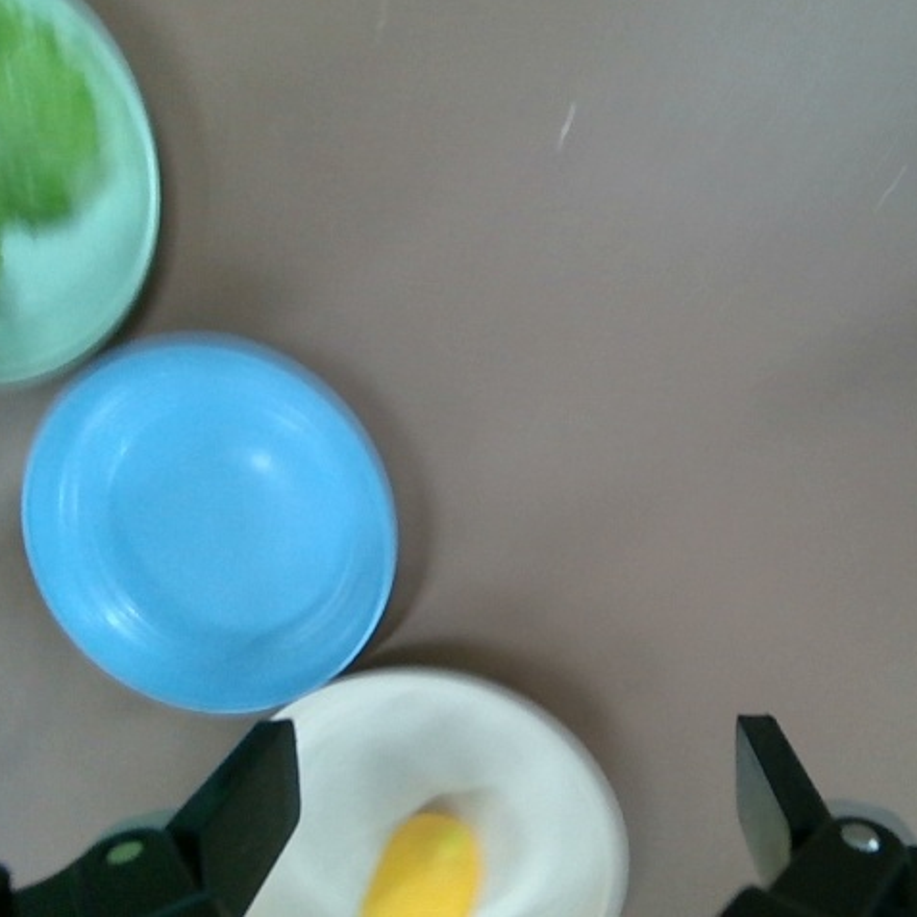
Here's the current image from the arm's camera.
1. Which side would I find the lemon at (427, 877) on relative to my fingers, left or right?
left
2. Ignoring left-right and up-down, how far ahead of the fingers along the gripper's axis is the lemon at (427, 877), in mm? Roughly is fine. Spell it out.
one hundred ninety-seven millimetres
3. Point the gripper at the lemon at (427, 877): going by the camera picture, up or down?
down
